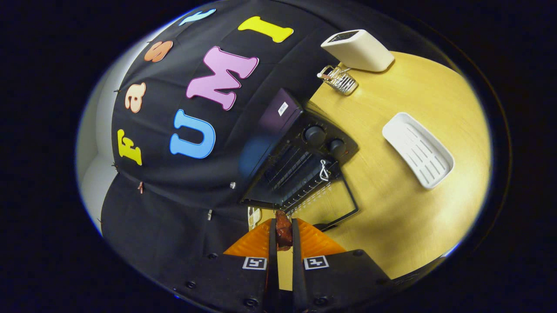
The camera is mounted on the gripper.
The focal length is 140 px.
Along the optical axis, what's the offset from the pale wooden worktop at pixel 391,226 to the point at 220,73? Tell me briefly.
14.4 inches more distance.

I wonder if the point at 353,82 is further away from the camera than the point at 385,78. Answer yes or no.
yes

Which one is deeper in the image, the point at 385,168 or the point at 272,91? Tell me briefly.
Farther: the point at 272,91

how far away is the pale wooden worktop at pixel 391,226 from the point at 220,73
Answer in a sentence.
It's about 35.7 inches.

Now find how far the point at 272,91 is from the point at 385,168. Tell me briefly.
About 25.9 inches apart.

Compute the norm of the vector from the point at 380,101 to the point at 193,189. Answer in a sentence.
That's roughly 46.4 inches.

Taking 23 inches as the threshold, is the point at 193,189 beyond it from the camera? Answer yes or no.
yes

